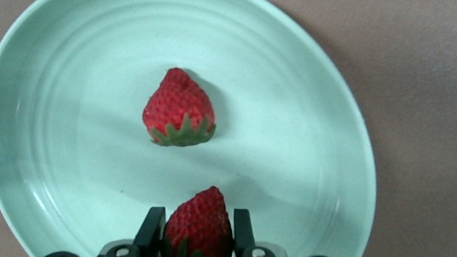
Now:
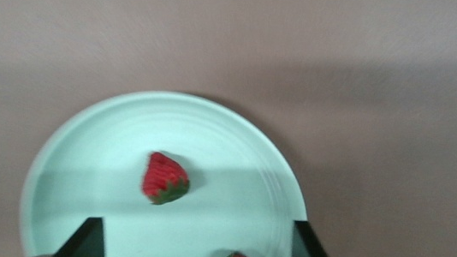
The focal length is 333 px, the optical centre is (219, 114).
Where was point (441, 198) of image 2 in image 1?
out of view
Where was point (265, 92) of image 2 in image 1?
[379, 29]
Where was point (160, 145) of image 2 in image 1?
[189, 60]
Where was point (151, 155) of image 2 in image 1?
[169, 69]
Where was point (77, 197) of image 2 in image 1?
[60, 95]
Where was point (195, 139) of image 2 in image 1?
[243, 68]
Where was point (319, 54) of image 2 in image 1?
out of view
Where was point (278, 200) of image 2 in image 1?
[333, 196]
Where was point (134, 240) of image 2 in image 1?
[121, 174]
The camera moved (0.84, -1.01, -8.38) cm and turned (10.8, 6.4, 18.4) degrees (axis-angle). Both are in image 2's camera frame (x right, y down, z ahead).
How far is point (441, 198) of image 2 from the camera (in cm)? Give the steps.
Match in image 1: out of view, so can't triangulate
Depth by eye ≈ 24.3 cm
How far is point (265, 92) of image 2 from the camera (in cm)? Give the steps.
Match in image 1: (379, 29)
Lens distortion: small
Corrected for the turn = (379, 29) rotated by (-10.8, -6.4, -18.4) degrees = (308, 58)
Disparity in x = 308 − 265 = 43 px
Pixels from centre = 308 − 219 = 89 px
Depth = (focal length × move right − pixels from centre × move ahead) ÷ disparity = (333 × 0.84 − 89 × (-8.38)) ÷ 43 = (279.72 − (-745.82)) ÷ 43 = 1025.54 ÷ 43 = 23.8 cm
